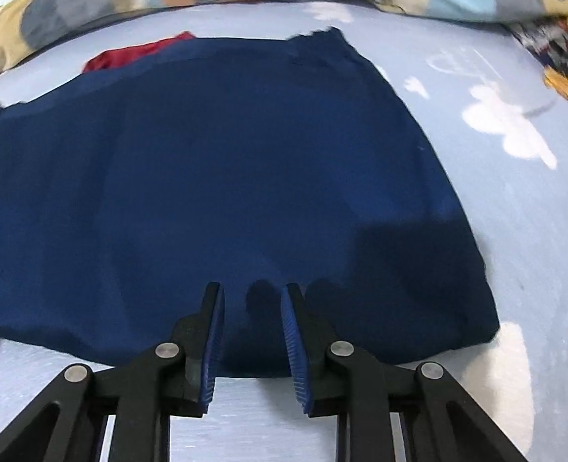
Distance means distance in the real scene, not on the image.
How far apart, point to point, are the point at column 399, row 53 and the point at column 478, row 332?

31.5 cm

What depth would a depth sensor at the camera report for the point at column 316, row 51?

27.6 cm

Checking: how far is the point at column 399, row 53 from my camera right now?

30.3 cm

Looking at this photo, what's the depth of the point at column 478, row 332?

13.9 cm

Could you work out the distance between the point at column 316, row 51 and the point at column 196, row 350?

30.0 cm

